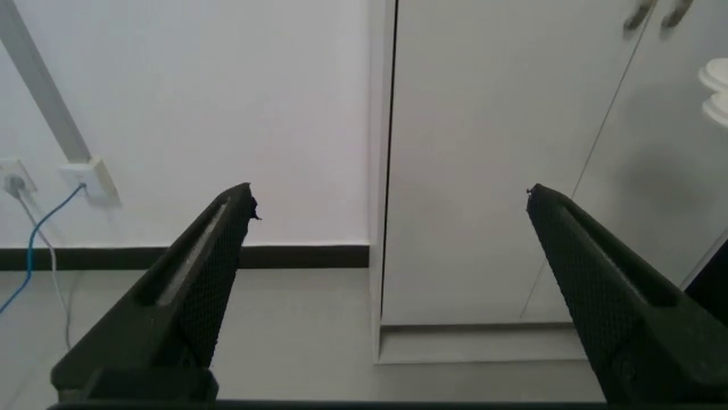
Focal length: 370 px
What is the depth value of the spot at (306, 243)? (in centimeters) A rough figure will do. Use a full sentence.
=> From the lens, the spot at (306, 243) is about 74 cm away.
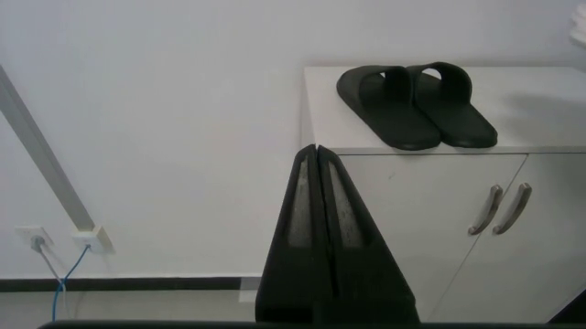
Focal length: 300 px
What is the depth value of the spot at (268, 146)? (in centimeters) A rough figure will do. Use a full sentence.
=> From the lens, the spot at (268, 146) is about 57 cm away.
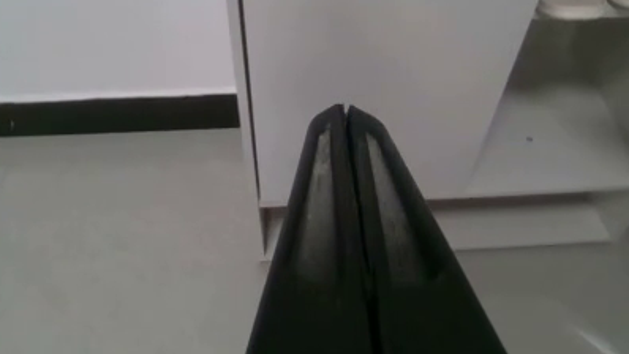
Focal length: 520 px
What is the depth value of the spot at (193, 318)? (in centimeters) A rough figure will do. Use a full sentence.
=> From the lens, the spot at (193, 318) is about 57 cm away.
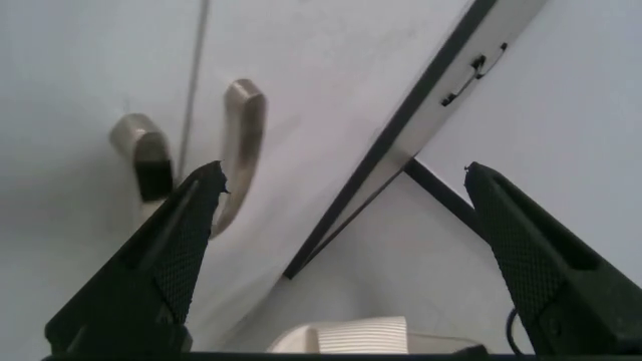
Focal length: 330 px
What is the depth value of the spot at (374, 216)? (in centimeters) A rough figure will do. Use a full sentence.
=> From the lens, the spot at (374, 216) is about 99 cm away.
